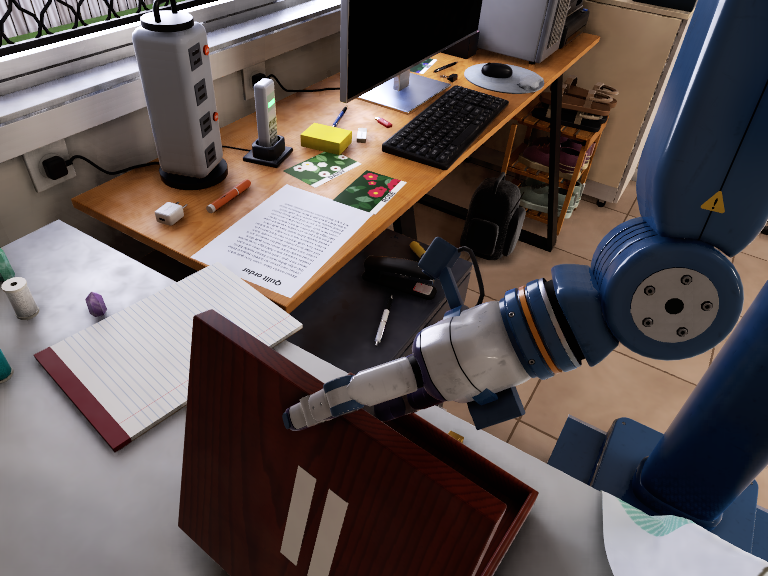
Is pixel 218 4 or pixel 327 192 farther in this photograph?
pixel 218 4

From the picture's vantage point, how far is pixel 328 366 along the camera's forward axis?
2.571 feet

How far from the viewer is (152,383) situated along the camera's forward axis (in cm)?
73.3

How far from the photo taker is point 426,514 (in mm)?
354

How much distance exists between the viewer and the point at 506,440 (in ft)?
5.277

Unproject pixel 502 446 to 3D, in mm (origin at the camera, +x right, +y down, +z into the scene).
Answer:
(149, 199, 702)

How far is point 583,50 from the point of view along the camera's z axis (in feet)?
6.608

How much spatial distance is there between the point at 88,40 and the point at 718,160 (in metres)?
1.233

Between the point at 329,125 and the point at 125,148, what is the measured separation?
482 millimetres

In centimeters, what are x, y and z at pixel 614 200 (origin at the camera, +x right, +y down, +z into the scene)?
(105.1, -39.9, 254.4)

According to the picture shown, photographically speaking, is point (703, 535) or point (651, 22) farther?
point (651, 22)

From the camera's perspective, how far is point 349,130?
1333mm

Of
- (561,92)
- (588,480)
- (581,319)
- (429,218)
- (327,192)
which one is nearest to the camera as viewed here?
(581,319)

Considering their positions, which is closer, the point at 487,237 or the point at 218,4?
the point at 218,4

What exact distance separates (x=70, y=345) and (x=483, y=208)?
1629mm

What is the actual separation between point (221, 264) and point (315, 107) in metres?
0.725

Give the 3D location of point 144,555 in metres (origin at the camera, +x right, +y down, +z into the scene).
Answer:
(-0.247, 0.276, 0.575)

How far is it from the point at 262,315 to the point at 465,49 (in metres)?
1.377

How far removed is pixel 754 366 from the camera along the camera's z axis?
88.6 centimetres

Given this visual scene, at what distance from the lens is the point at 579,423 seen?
1417mm

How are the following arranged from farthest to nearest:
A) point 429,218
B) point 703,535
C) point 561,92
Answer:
point 429,218
point 561,92
point 703,535

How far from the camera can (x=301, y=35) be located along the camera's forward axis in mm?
1539

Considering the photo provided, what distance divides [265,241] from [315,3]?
3.161 feet
